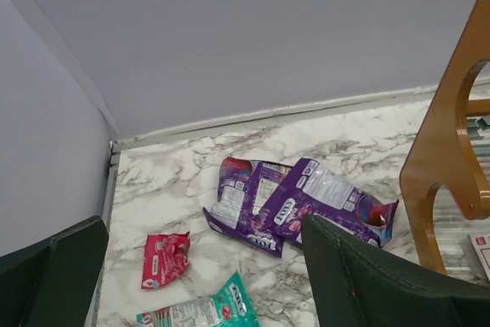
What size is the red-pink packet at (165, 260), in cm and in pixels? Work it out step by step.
Physical span ≈ 7.5 cm
Edge pixels: (165, 234), (165, 285)
Apparent span = 285 - 234 = 51 px
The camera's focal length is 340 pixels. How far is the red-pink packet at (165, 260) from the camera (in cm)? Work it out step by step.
Distance from the camera = focal length * physical span / apparent span = 340 * 7.5 / 51 = 50.0 cm
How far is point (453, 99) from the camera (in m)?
0.34
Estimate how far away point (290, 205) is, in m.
0.49
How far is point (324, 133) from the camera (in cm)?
59.1
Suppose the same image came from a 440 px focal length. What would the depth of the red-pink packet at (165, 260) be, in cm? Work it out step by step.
Distance from the camera = focal length * physical span / apparent span = 440 * 7.5 / 51 = 64.7 cm
